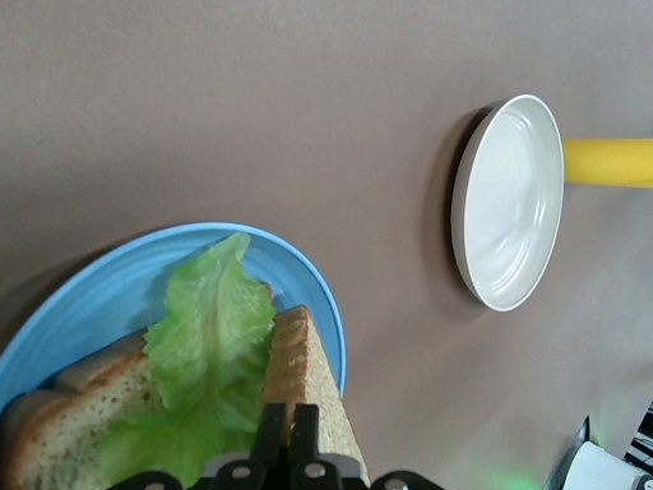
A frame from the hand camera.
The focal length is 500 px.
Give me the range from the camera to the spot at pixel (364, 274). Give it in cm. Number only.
36.0

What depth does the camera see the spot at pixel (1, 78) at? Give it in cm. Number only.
18.9

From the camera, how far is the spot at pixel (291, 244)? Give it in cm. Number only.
30.7

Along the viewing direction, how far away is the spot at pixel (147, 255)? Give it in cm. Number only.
22.9

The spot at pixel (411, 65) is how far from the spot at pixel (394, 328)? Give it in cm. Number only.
20.1

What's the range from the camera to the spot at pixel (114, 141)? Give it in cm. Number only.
22.3

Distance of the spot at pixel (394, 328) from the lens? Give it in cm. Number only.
39.5

